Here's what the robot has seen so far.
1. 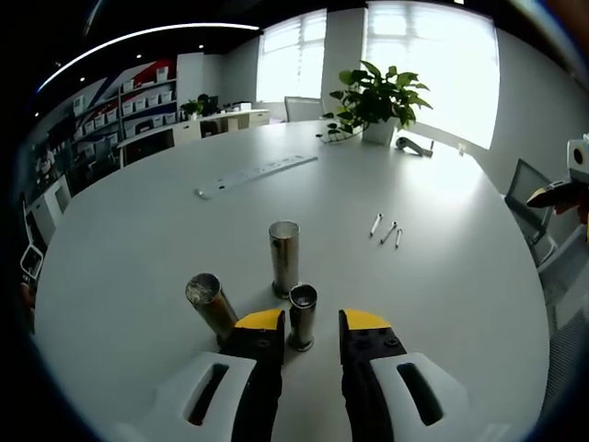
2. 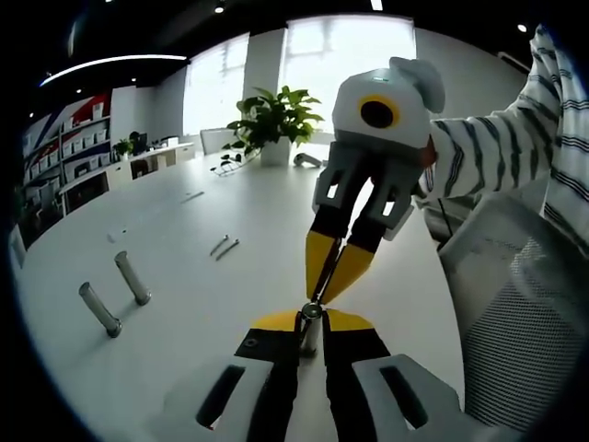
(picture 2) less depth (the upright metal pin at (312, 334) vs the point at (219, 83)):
the upright metal pin at (312, 334)
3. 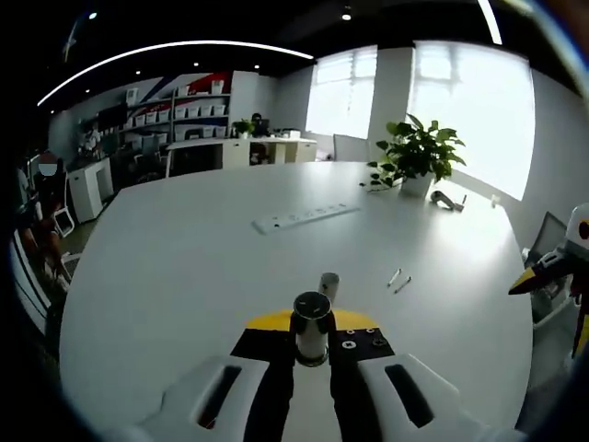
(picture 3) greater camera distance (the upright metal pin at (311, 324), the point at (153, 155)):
the point at (153, 155)
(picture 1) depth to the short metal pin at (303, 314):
85 millimeters
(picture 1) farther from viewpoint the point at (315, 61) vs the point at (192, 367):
the point at (315, 61)
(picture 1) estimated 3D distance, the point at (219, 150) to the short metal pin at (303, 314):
566 millimeters
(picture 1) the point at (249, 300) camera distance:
147 millimeters
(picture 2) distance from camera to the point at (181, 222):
328 millimeters
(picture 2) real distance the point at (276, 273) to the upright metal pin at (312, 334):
123 millimeters
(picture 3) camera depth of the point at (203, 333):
172 millimeters
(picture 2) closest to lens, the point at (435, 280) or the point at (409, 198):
the point at (409, 198)
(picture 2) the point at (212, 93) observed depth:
2591 millimeters
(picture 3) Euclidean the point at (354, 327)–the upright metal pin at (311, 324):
23 millimeters
